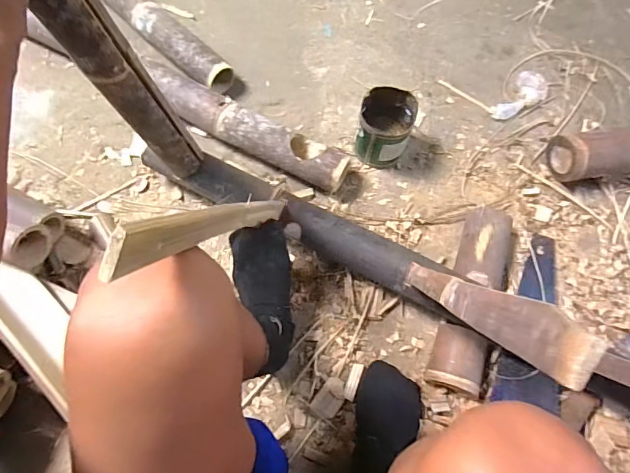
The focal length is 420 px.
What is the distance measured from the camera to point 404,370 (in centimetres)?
69.4

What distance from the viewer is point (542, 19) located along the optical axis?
91.4cm

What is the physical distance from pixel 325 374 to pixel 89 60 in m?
0.54

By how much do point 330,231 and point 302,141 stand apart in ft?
0.68

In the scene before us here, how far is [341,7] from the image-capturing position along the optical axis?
0.93m

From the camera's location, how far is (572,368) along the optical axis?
0.509 feet

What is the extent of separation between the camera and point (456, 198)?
0.79m

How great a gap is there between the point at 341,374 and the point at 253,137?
17.01 inches

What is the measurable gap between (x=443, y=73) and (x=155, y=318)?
2.710 ft

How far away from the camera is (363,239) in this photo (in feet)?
2.16

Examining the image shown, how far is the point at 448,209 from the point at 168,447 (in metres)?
0.65

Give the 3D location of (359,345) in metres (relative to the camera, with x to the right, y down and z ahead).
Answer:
(0.073, 0.181, 0.701)

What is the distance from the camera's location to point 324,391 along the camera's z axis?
68.3cm

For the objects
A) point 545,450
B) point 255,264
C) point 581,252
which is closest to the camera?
point 545,450

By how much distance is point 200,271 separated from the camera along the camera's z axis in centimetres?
28.2

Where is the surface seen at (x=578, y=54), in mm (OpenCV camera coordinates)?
(554, -382, 889)

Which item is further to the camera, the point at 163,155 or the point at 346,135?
the point at 346,135

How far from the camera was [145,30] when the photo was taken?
83.5cm

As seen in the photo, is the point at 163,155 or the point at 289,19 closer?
the point at 163,155

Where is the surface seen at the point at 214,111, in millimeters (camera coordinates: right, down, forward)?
(-182, -225, 766)

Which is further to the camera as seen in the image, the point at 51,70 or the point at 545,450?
the point at 51,70

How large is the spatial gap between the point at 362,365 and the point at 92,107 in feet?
2.34

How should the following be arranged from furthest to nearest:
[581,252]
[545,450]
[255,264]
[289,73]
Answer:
1. [289,73]
2. [581,252]
3. [255,264]
4. [545,450]
